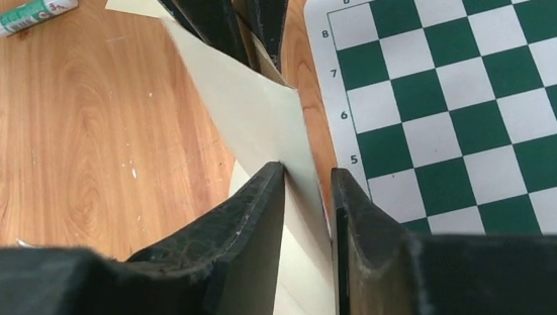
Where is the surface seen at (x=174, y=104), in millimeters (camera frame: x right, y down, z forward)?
(-90, -47, 387)

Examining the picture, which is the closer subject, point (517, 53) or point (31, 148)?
point (517, 53)

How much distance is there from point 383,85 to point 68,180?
11.16 inches

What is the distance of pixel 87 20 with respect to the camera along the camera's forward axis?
431mm

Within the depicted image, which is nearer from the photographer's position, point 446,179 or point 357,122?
point 446,179

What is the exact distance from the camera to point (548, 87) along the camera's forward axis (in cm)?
30.6

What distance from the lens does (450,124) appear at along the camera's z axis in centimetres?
32.0

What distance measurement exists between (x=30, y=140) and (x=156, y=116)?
0.12m

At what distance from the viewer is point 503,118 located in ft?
1.02

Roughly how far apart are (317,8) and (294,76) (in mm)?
65

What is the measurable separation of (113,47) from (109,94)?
0.152ft

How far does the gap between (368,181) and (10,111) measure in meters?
0.34

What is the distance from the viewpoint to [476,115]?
31.7 centimetres

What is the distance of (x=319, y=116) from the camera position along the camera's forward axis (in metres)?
0.35

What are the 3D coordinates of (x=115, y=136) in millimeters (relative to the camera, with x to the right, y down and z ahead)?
(-141, -19, 395)

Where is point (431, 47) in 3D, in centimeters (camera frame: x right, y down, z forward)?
(12.4, -8.9, 33.6)

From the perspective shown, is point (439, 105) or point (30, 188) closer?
point (439, 105)

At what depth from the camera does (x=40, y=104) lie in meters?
0.42

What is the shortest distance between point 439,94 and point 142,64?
0.866 feet

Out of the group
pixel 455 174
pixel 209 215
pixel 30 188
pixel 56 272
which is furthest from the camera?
pixel 30 188

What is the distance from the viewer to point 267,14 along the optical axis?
5.91 inches

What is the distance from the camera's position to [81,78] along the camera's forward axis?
0.42m

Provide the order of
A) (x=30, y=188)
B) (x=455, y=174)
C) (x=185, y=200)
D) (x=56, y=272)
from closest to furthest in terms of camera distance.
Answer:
1. (x=56, y=272)
2. (x=455, y=174)
3. (x=185, y=200)
4. (x=30, y=188)
